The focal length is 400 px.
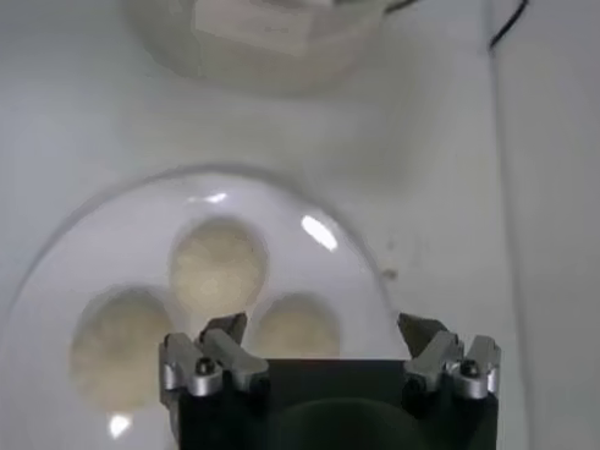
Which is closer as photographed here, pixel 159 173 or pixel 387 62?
pixel 159 173

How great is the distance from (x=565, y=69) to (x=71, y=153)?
499 mm

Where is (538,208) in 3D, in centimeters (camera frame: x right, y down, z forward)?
(25.0, -1.7, 41.5)

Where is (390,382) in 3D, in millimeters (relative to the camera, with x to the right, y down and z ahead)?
(35, 60, 152)

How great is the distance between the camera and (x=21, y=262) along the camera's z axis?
1.053 ft

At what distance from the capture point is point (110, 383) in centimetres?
31.2

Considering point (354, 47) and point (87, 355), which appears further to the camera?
point (354, 47)

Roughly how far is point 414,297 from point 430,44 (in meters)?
0.268

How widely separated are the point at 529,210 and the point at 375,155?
0.575ft

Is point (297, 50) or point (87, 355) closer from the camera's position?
point (87, 355)

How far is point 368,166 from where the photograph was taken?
0.388 m

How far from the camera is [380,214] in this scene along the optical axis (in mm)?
382

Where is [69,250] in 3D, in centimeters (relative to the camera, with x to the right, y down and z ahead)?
(-18.7, 2.0, 32.4)

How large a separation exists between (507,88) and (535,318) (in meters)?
0.245

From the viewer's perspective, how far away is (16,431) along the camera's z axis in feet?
0.986

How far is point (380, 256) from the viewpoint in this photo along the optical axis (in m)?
0.373

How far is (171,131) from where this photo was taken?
0.359m

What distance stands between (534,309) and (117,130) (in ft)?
1.414

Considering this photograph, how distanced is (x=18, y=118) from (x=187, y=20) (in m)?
0.170

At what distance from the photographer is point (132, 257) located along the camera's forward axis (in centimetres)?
32.9

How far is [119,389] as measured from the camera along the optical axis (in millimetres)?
313
